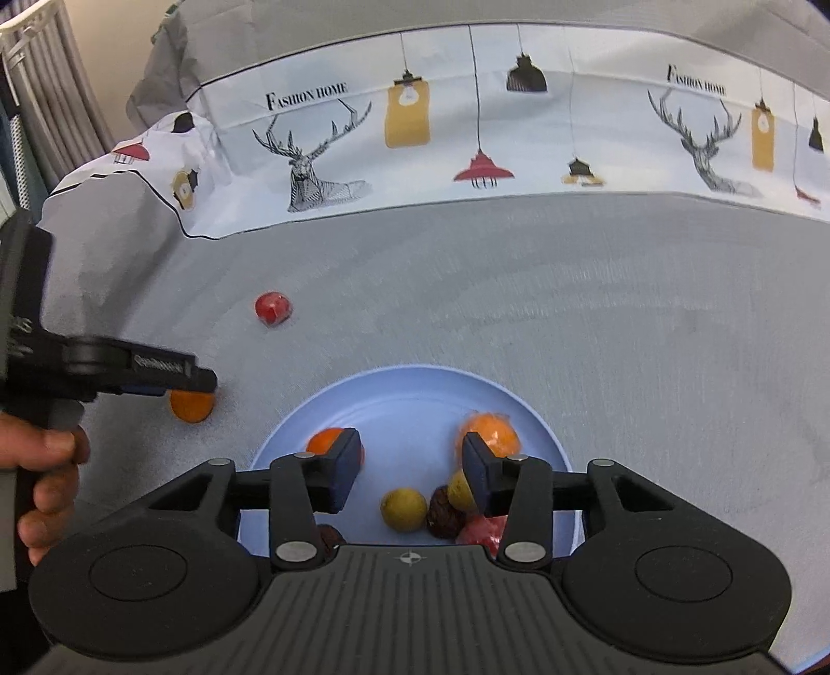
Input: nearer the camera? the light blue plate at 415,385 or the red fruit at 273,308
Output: Pretty sure it's the light blue plate.
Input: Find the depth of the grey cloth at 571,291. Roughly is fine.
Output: Maybe 0.32 m.
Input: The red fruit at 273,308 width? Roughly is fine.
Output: Somewhere near 0.03 m.
